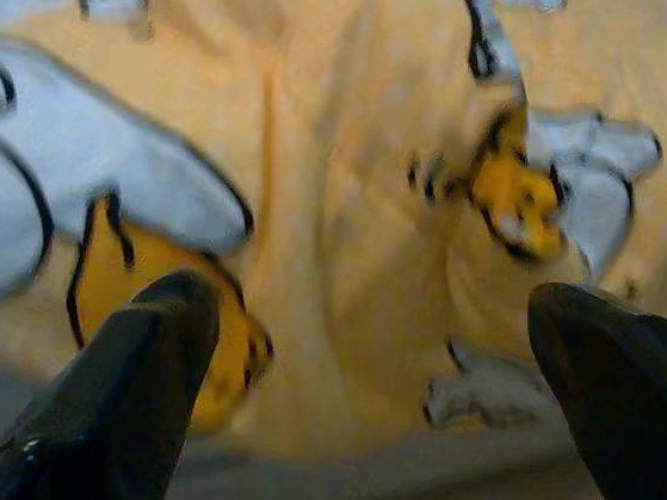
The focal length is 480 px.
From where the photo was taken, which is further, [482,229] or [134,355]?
[482,229]

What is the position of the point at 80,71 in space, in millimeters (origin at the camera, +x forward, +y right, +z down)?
(294, -154, -109)

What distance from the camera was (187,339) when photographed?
0.280ft

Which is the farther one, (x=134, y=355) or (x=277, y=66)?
(x=277, y=66)

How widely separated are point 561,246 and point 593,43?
19.7 cm

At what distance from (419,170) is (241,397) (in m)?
0.177

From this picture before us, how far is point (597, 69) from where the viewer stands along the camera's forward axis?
1.185 ft

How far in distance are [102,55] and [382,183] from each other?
0.196m

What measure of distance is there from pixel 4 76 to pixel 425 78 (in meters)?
0.242

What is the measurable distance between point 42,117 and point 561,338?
0.936 feet

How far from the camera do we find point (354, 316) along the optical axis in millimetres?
316

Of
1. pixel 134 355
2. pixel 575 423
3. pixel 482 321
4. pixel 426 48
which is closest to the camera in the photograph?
pixel 134 355

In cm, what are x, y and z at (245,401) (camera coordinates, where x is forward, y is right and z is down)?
(30.4, -5.5, 9.5)

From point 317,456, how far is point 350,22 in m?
0.288

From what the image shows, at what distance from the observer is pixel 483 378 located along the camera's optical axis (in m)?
0.427

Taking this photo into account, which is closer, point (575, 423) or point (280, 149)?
point (575, 423)

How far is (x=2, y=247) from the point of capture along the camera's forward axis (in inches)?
9.73

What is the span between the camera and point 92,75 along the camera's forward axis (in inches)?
11.50

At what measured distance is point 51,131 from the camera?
0.868 feet

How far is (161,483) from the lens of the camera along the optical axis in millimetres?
73

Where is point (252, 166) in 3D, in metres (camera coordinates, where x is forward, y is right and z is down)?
(0.275, -0.046, -0.047)

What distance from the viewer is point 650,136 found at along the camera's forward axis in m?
0.343

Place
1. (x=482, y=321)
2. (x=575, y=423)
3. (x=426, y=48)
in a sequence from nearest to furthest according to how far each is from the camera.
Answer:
(x=575, y=423) < (x=426, y=48) < (x=482, y=321)
